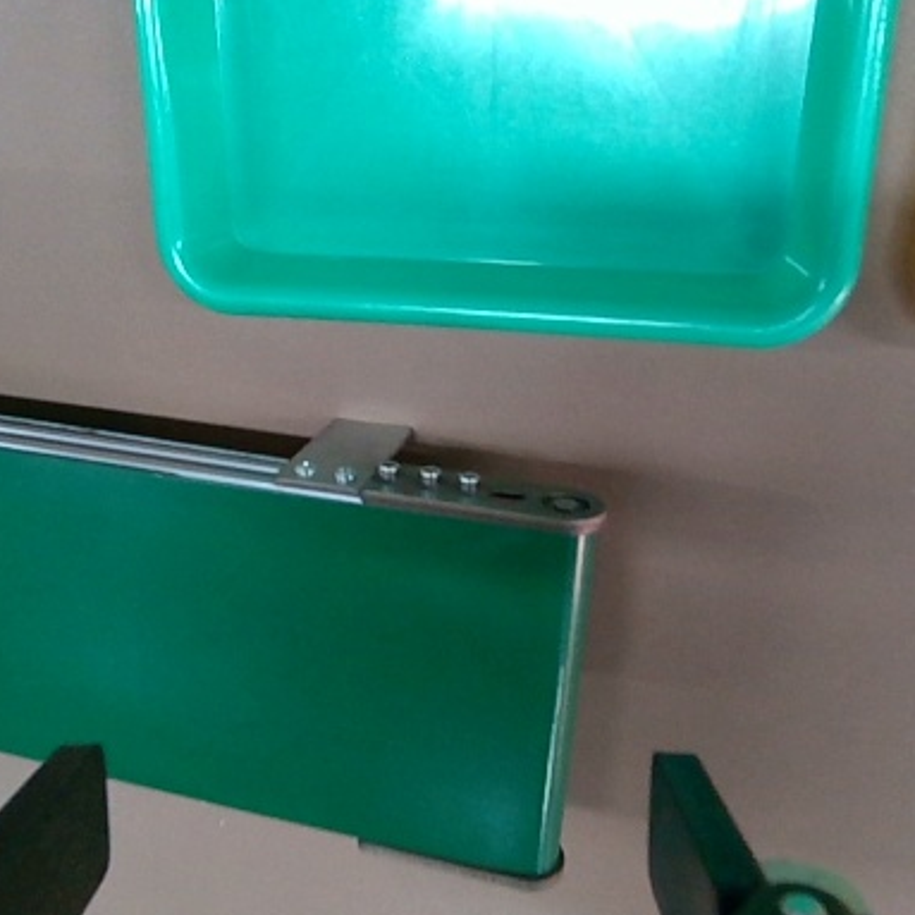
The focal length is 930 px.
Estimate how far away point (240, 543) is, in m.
0.34
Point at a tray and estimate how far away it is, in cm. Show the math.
Pixel: (476, 94)
Opposite edges: (146, 103), (880, 103)
Apparent span = 880 - 146 = 734 px
True span ≈ 24.8 cm
Distance from the camera = focal length · true span / apparent span = 930 · 24.8 / 734 = 31.4 cm
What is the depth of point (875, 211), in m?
0.31
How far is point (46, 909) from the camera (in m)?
0.13
